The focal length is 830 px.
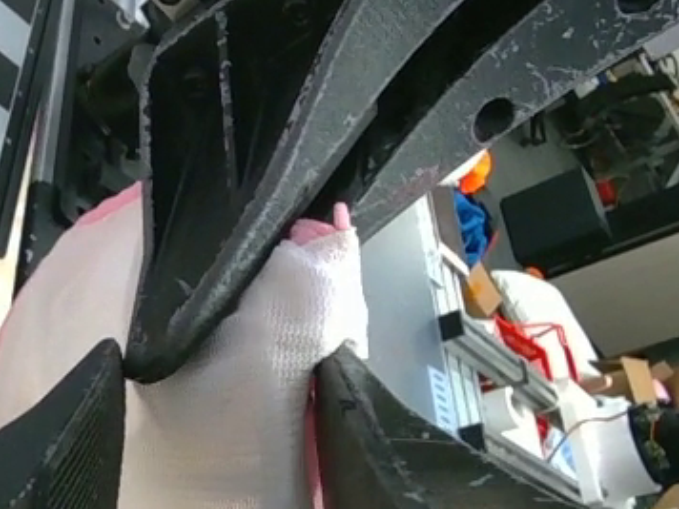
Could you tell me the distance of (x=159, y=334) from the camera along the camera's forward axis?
139 millimetres

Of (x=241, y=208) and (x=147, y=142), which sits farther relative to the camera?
(x=147, y=142)

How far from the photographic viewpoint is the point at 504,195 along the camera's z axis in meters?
4.83

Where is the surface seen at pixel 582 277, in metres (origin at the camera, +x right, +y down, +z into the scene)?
(1.284, 0.124, 4.658)

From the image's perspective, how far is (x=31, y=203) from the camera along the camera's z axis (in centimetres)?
43.8

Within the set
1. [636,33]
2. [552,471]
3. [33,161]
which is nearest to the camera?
[636,33]

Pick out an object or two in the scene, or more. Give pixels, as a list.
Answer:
- white mesh (224, 506)

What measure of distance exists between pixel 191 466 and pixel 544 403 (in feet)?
3.08

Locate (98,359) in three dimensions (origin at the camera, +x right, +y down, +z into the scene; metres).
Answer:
(-0.039, 0.017, 0.129)

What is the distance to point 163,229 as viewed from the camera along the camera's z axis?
15.9 centimetres

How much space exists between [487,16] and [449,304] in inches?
31.34

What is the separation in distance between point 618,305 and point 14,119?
4.50 metres

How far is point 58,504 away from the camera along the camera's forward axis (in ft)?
0.25

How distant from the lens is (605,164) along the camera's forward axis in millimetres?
5603

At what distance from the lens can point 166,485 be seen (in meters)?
0.15

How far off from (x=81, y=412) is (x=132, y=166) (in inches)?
16.48

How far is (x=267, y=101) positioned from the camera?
0.16 m
